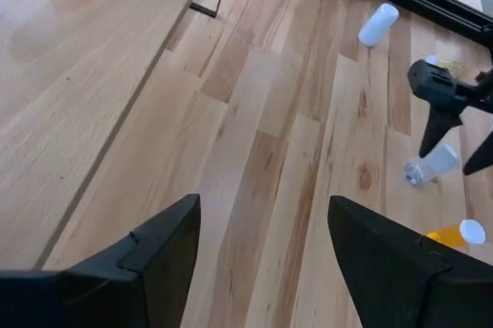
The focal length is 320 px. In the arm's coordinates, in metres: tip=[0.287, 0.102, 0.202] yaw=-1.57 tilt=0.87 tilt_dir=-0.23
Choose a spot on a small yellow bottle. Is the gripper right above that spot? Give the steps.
Small yellow bottle: pixel (463, 234)
Where the gripper would land: (193, 281)
Error right in the image ≈ 0.281 m
Error up in the image ≈ 0.050 m
Image right, in the arm's axes = (cos(yaw), sin(yaw)) = (cos(-1.57), sin(-1.57)) = (0.001, -1.000)
Image up, in the arm's axes = (-sin(yaw), cos(yaw)) = (1.000, 0.001)
Move = error right × image right + error up × image up = 0.281 × (0.001, -1.000) + 0.050 × (1.000, 0.001) = (0.050, -0.281) m
Target = tip + move = (0.287, 0.102) + (0.050, -0.281) = (0.337, -0.179) m
Distance to move = √(0.050² + (-0.281)²) = 0.285 m
Lined up (within 0.02 m)? 0.285 ≥ 0.02, so no
